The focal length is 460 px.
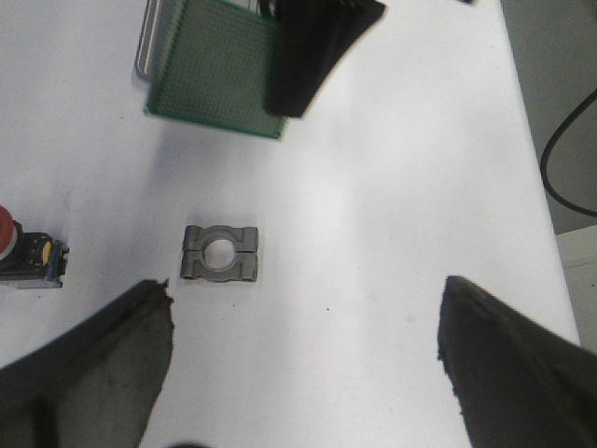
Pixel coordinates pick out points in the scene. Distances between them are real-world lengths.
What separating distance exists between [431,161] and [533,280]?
112 millimetres

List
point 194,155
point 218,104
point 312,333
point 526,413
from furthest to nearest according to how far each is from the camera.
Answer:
point 194,155 → point 312,333 → point 218,104 → point 526,413

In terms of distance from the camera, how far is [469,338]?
95 mm

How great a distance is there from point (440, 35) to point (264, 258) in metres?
0.256

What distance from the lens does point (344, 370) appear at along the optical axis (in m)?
0.300

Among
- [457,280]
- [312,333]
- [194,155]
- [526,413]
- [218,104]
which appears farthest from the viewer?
[194,155]

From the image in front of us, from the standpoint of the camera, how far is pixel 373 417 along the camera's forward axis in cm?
28.8

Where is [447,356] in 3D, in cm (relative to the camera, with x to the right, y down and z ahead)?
(3.4, 3.5, 10.6)

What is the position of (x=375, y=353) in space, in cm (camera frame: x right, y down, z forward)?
(5.0, 9.9, 30.3)

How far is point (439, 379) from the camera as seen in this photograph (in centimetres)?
29.6

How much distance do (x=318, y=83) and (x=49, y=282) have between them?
225 millimetres

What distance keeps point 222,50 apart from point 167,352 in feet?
0.530

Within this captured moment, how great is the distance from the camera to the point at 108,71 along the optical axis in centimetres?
40.4

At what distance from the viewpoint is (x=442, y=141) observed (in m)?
0.367

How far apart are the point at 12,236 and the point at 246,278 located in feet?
0.470

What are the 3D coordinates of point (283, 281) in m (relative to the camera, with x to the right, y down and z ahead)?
(-0.011, 0.055, 0.325)

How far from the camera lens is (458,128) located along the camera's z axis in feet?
1.219

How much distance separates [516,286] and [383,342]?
0.330ft

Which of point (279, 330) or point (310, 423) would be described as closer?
point (310, 423)

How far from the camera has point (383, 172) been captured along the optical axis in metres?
0.358

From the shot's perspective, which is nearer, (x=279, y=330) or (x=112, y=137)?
(x=279, y=330)

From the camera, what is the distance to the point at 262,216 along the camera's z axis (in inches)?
13.59

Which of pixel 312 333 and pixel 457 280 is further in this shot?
pixel 312 333
